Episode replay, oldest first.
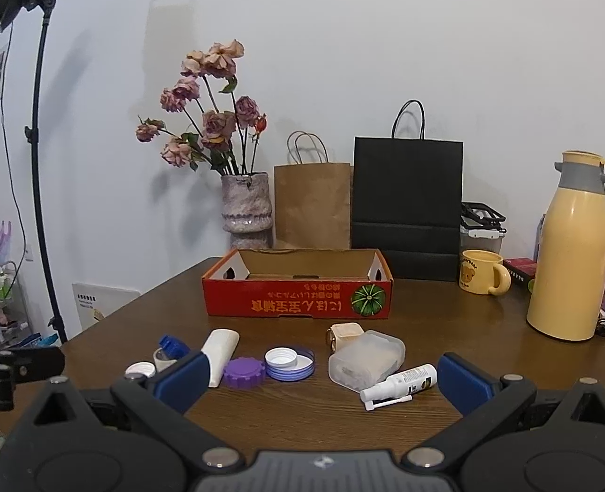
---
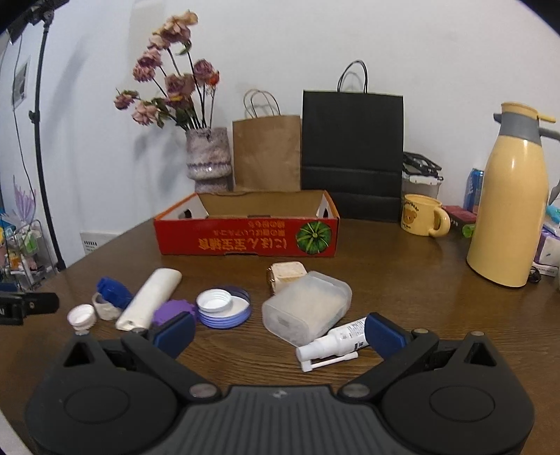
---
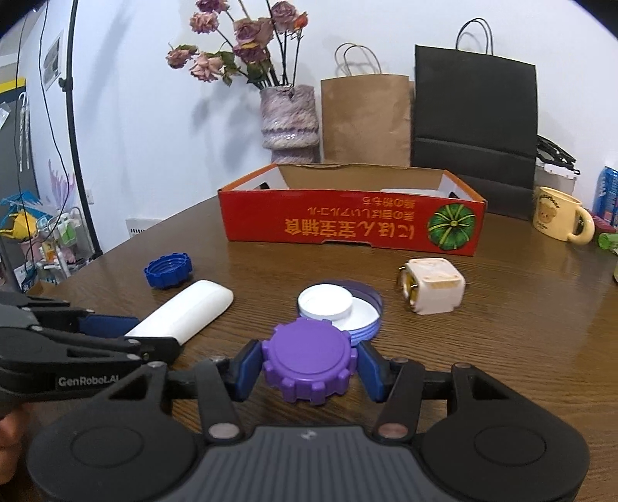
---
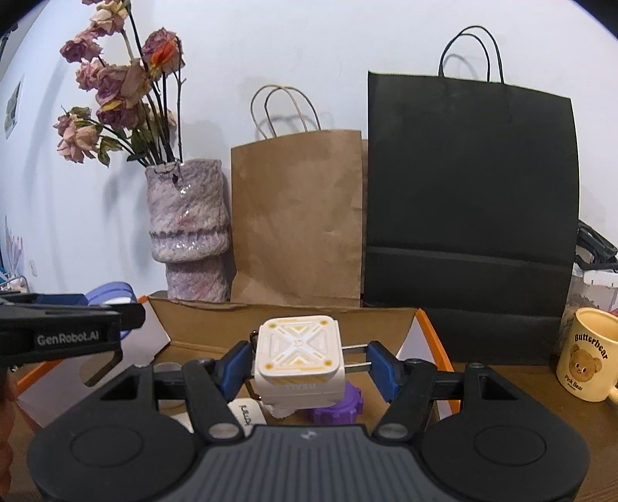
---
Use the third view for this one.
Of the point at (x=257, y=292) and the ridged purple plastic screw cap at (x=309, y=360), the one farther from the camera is the point at (x=257, y=292).
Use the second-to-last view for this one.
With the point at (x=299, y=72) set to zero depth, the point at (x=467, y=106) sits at -17.7 centimeters.
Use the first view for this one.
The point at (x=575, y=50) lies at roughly 63.0 centimeters from the camera.
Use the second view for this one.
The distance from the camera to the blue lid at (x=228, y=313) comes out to 28.9 centimeters.
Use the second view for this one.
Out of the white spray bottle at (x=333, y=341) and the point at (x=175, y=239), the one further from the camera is the point at (x=175, y=239).
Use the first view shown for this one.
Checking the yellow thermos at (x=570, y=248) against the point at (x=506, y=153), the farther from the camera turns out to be the point at (x=506, y=153).
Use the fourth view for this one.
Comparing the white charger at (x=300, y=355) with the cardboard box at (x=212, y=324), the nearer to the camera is the white charger.
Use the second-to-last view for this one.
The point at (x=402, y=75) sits 50.1 centimeters from the camera.
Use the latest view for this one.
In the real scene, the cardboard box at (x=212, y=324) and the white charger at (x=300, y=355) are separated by 22.9 centimeters, point to point.
